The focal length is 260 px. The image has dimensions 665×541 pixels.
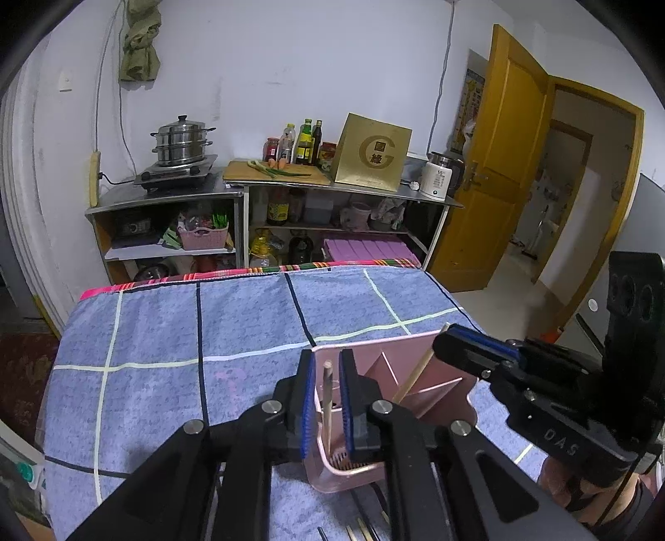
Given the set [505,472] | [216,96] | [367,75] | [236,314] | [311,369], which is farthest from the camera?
[367,75]

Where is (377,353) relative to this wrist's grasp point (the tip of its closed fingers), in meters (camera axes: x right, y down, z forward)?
(0.042, 0.020, 0.088)

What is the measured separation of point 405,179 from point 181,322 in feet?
4.363

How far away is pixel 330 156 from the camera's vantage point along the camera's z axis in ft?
4.057

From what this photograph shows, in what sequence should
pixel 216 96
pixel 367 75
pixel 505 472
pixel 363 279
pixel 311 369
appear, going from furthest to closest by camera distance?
pixel 367 75 → pixel 216 96 → pixel 363 279 → pixel 311 369 → pixel 505 472

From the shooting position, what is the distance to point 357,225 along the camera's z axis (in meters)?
1.467

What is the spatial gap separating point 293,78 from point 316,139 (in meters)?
0.392

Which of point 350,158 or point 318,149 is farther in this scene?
point 318,149

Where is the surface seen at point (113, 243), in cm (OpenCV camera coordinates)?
(-104.5, -23.2, 89.0)

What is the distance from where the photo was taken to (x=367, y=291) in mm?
486

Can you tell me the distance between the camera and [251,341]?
1.153 feet

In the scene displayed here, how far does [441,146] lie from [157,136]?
167.3cm

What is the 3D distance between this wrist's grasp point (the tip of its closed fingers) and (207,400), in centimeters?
22.3

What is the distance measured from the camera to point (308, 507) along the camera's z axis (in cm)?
19.0

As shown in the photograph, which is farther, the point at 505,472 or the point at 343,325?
the point at 343,325

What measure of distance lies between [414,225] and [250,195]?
1028mm

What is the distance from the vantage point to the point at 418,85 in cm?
111.1

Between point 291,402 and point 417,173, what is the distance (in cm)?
146.9

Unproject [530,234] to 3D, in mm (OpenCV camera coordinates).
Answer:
(3064, -860, 2916)

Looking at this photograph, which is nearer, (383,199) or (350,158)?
(350,158)

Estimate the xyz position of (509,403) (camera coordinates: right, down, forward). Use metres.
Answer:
(0.082, 0.051, 0.086)

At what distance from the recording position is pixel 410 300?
49.0cm

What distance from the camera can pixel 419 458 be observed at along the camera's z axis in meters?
0.053

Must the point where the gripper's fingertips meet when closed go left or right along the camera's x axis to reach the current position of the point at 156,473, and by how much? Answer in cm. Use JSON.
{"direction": "left", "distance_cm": 4.5}

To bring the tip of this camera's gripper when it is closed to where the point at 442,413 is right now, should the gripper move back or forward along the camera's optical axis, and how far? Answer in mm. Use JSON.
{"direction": "forward", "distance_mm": 94}

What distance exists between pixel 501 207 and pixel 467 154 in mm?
528

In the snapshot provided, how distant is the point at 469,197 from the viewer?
127.3 centimetres
